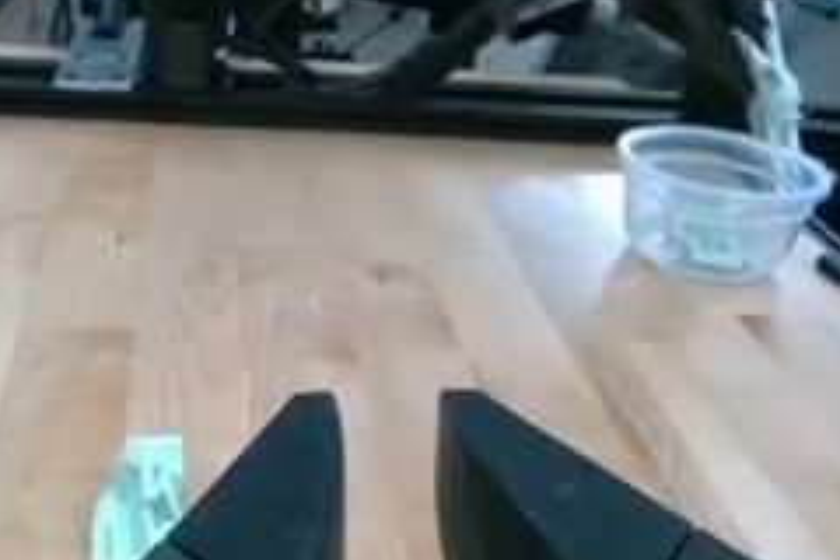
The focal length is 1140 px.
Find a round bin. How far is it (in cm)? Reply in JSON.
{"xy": [722, 201], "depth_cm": 56.5}
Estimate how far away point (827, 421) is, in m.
0.458
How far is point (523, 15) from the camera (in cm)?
54.5
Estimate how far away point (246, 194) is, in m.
0.636
